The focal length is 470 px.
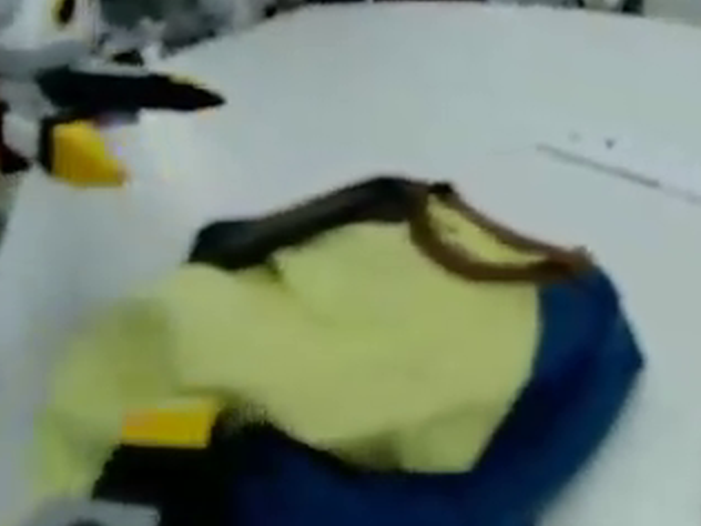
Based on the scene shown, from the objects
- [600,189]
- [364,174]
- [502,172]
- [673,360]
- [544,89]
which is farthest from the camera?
[544,89]

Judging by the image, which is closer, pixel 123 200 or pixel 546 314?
pixel 546 314

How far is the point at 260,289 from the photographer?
28.6 cm

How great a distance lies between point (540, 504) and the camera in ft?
0.516

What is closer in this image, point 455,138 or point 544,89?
point 455,138

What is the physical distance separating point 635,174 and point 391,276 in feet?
0.719

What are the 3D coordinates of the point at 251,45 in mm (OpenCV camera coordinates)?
(-313, -608, 1228)

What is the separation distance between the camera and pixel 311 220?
0.347m

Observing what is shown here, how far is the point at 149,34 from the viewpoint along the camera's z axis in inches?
191.59

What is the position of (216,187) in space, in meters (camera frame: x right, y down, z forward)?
(-0.149, -0.077, 0.492)

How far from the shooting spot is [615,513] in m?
0.151

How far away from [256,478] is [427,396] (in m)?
0.076

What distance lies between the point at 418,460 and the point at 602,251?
0.620ft

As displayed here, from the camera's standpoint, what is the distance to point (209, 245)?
0.331 meters

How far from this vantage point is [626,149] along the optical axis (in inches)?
13.91

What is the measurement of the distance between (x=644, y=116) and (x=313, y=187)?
34.5 centimetres

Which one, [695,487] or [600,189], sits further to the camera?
[600,189]

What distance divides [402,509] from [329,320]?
0.469 ft

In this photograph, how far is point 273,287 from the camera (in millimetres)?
307

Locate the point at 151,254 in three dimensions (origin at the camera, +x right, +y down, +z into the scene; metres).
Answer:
(-0.191, -0.003, 0.418)

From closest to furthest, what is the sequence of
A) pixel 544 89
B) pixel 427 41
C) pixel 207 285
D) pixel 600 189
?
pixel 207 285 < pixel 600 189 < pixel 544 89 < pixel 427 41

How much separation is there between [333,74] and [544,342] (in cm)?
65.3

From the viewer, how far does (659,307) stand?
221 mm
